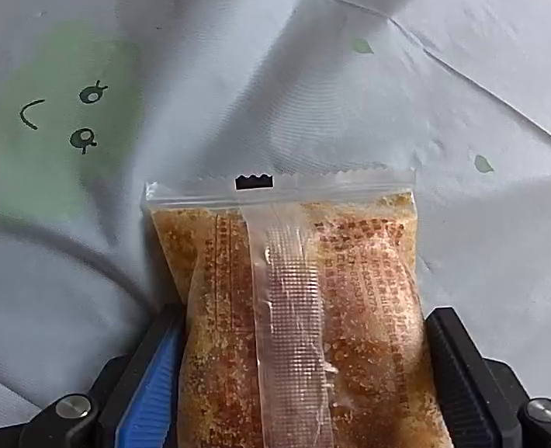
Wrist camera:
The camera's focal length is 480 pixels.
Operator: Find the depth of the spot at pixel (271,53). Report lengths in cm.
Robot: 14.8 centimeters
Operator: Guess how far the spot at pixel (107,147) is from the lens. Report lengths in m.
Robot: 0.125 meters
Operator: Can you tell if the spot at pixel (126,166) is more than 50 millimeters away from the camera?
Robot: Yes
